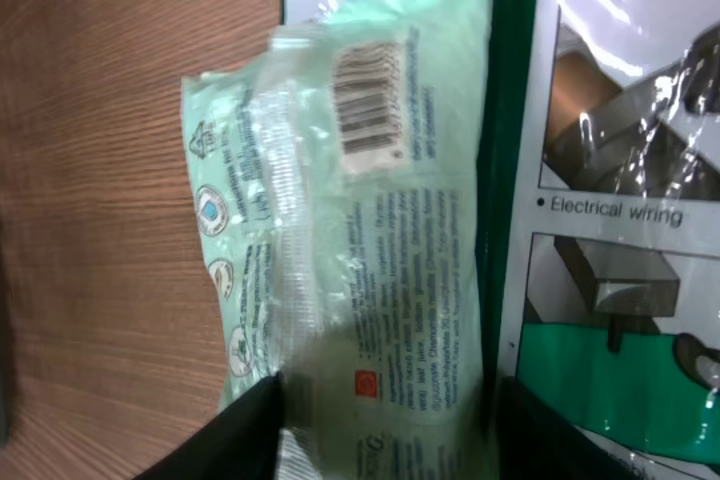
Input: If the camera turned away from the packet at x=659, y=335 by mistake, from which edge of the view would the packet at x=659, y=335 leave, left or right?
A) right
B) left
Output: A) right
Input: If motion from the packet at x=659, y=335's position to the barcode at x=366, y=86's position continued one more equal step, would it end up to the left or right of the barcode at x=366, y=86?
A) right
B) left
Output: B) left
